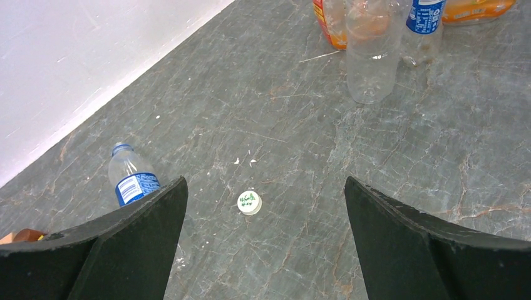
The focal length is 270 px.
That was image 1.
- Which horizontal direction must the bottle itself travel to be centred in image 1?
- Left.
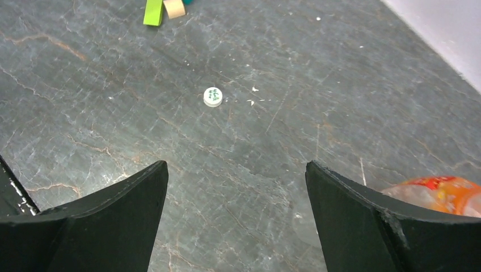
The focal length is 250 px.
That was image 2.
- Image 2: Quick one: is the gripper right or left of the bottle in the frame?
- Left.
